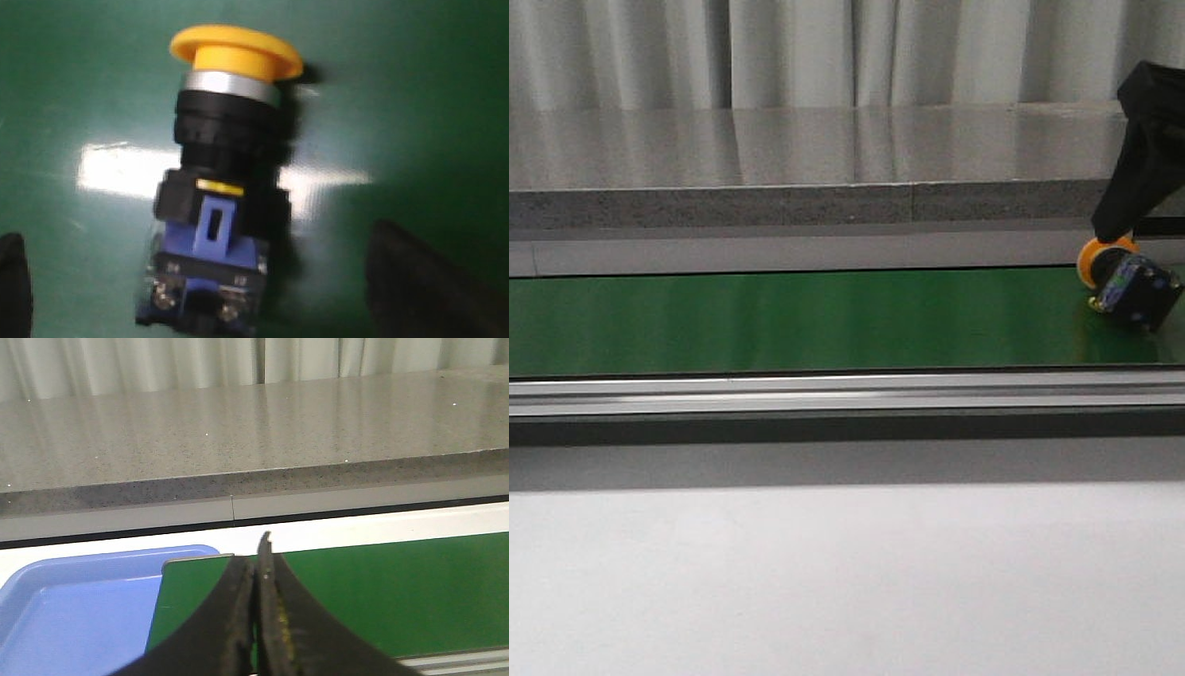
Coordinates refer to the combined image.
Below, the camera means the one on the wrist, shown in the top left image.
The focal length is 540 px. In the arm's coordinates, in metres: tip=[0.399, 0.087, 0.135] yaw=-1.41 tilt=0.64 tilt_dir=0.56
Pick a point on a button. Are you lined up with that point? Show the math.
Button: at (223, 189)
Spot straight below the gripper: (228, 265)
Error right in the picture ~ -0.001 m
Error up in the picture ~ 0.019 m
Picture right, in the arm's axes = (cos(yaw), sin(yaw)) = (cos(-1.41), sin(-1.41)) = (0.160, -0.987)
Picture up, in the arm's axes = (-sin(yaw), cos(yaw)) = (0.987, 0.160)
Move = error right * picture right + error up * picture up = -0.001 * (0.160, -0.987) + 0.019 * (0.987, 0.160) = (0.019, 0.004) m
Goal = tip + move = (0.399, 0.087) + (0.019, 0.004) = (0.418, 0.091) m
Length of the move = sqrt(0.019**2 + 0.004**2) = 0.019 m
Lined up (within 0.02 m)? 0.019 < 0.02, so yes
